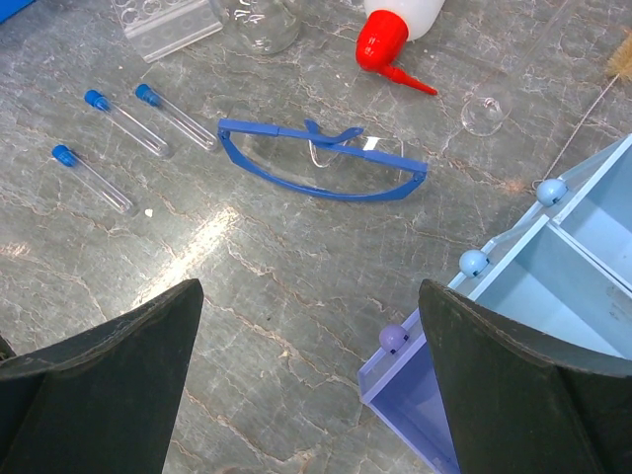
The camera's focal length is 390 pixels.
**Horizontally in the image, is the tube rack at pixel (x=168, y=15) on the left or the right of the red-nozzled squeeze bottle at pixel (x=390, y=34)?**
Left

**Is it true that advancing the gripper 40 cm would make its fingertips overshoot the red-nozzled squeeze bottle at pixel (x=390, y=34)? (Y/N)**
Y

